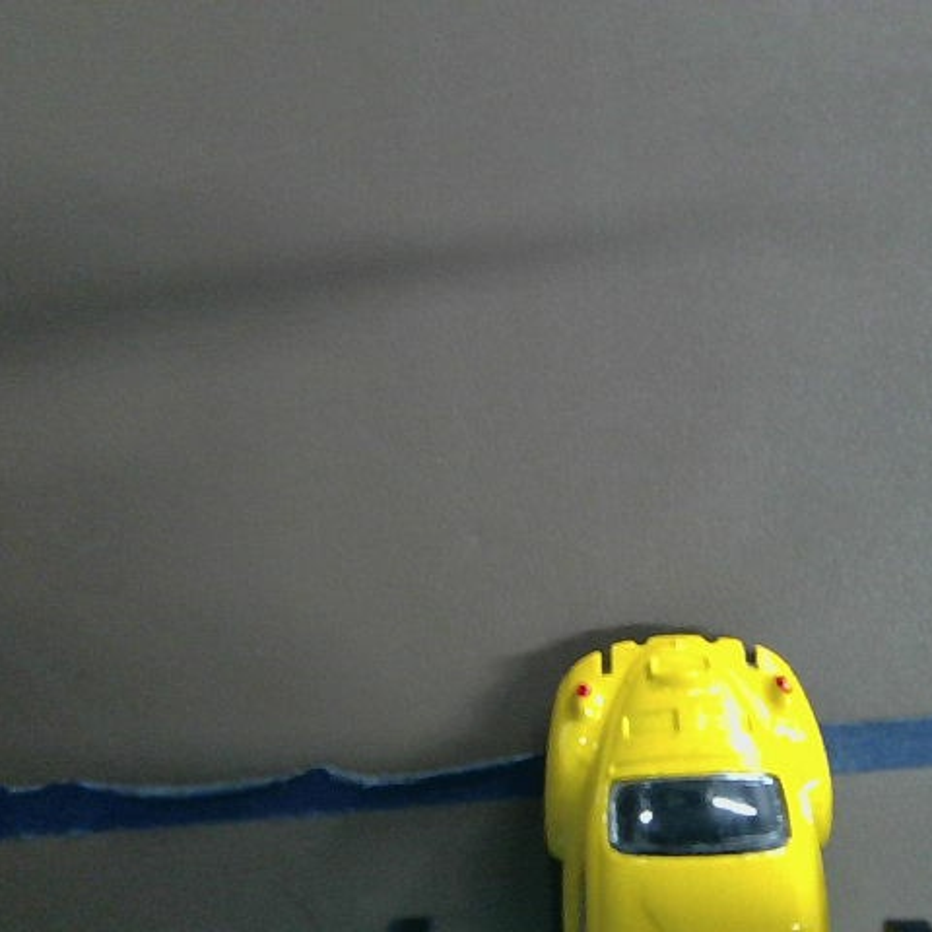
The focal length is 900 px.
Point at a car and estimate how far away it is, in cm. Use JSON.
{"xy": [688, 791], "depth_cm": 13.3}
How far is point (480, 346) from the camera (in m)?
0.164
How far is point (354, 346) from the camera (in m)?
0.165
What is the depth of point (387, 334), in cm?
16.5
